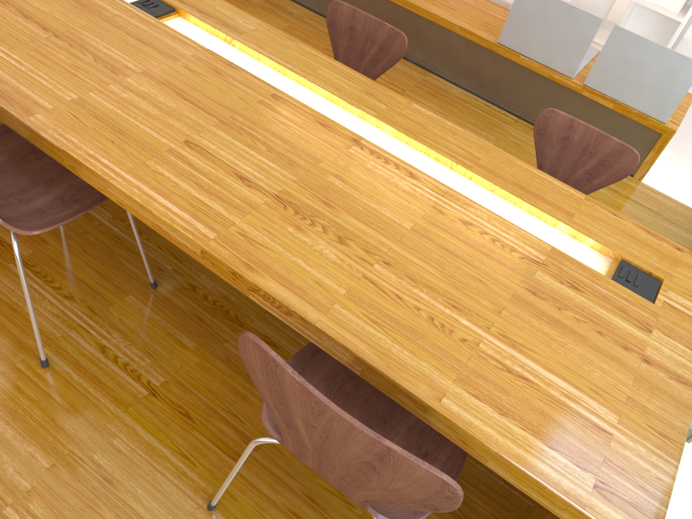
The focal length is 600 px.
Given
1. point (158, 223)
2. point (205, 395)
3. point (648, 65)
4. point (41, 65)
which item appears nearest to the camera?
point (158, 223)

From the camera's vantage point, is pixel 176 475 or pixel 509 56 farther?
pixel 509 56

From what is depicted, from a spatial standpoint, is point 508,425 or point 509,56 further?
point 509,56

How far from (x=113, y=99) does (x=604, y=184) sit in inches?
66.9

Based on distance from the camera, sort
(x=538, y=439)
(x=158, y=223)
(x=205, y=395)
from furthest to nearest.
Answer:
(x=205, y=395) > (x=158, y=223) > (x=538, y=439)

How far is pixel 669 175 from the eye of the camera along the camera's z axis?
154 inches

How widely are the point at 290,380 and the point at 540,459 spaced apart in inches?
16.1

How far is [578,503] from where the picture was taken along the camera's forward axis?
880 mm

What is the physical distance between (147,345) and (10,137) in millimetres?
626

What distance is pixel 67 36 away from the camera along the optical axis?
145cm

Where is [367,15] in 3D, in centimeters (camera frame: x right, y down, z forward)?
(9, -98, 241)

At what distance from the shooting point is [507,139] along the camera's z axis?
329 cm

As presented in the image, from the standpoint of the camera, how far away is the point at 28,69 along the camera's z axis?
1.33 meters

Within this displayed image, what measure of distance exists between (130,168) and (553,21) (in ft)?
8.67

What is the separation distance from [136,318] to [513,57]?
2.57 metres

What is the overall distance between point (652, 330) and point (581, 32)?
2362 mm

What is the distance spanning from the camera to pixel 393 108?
60.1 inches

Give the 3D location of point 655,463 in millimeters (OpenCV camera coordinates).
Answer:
(493, 325, 953)

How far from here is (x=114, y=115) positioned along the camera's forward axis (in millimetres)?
1284

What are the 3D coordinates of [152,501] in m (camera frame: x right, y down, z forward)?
(-0.43, 0.54, 1.34)

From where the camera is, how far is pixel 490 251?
1223 mm

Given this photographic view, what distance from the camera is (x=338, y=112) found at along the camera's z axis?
1.50m

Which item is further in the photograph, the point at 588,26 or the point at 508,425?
the point at 588,26
